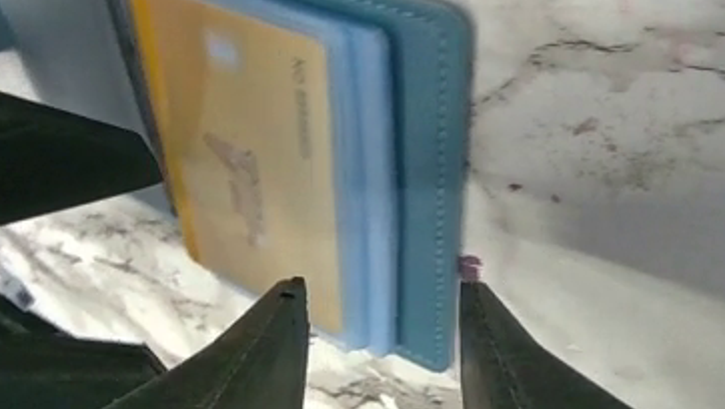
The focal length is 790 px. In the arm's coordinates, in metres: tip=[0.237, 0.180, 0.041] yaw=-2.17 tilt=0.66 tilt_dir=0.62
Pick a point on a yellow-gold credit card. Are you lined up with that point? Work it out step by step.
Yellow-gold credit card: pixel (239, 93)
Where the gripper would land if lowered straight down: (468, 215)
Error right in the image ≈ -0.053 m
Error up in the image ≈ 0.019 m
Image right, in the arm's axes = (cos(yaw), sin(yaw)) = (cos(-2.17), sin(-2.17)) = (-0.564, -0.826)
Image up, in the arm's axes = (-sin(yaw), cos(yaw)) = (0.826, -0.564)
Move = error right × image right + error up × image up = -0.053 × (-0.564, -0.826) + 0.019 × (0.826, -0.564) = (0.046, 0.033) m
New position = tip + move = (0.237, 0.180) + (0.046, 0.033) = (0.283, 0.213) m
Length of the move = √(0.046² + 0.033²) = 0.057 m
Lined up (within 0.02 m)? 0.057 ≥ 0.02, so no
